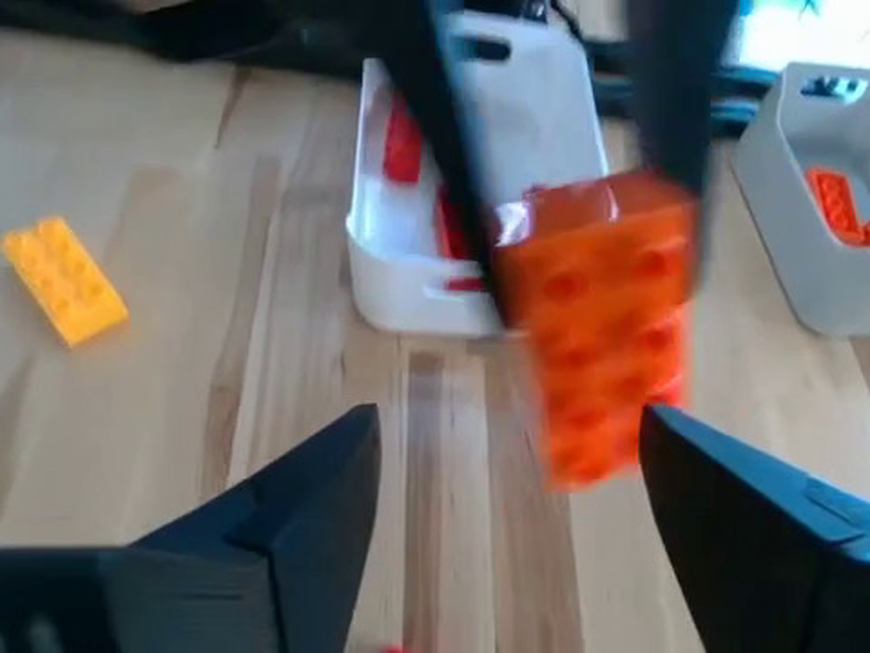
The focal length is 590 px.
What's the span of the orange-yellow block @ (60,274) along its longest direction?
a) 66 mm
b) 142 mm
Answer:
a
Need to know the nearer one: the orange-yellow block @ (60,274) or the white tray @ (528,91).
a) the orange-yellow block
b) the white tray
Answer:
a
